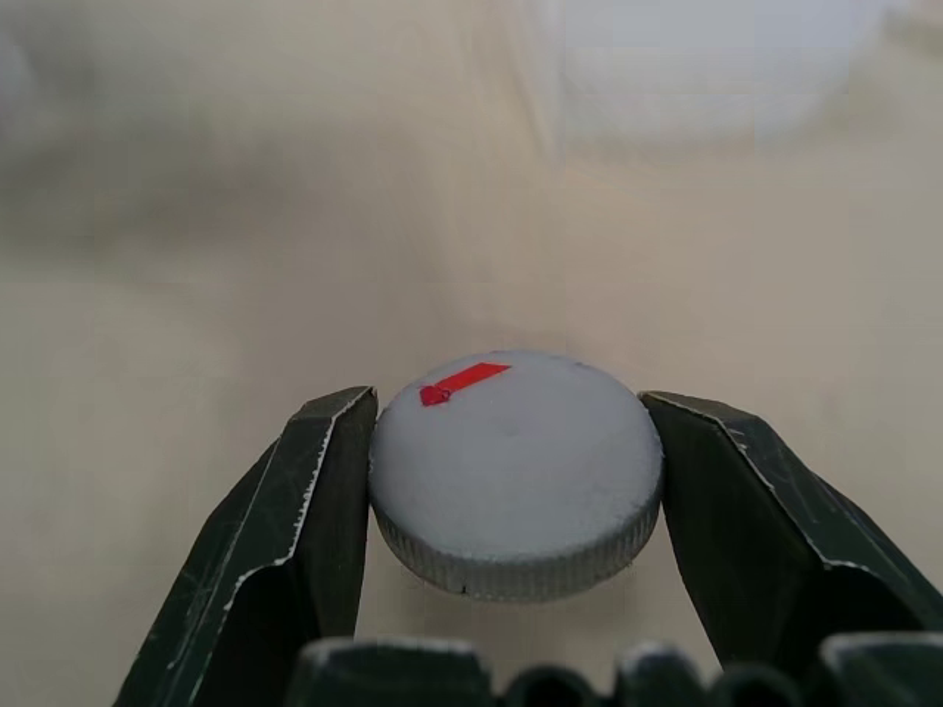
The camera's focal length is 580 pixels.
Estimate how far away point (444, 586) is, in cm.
7.7
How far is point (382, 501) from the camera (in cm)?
8.5
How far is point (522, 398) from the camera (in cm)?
9.4
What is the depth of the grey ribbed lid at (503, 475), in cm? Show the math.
Physical size: about 4.3 cm
Endpoints: (370, 475), (660, 475)
Size in the image = 660 - 370 = 290 px
Depth = focal length * physical size / size in the image = 580 * 4.3 / 290 = 8.6 cm
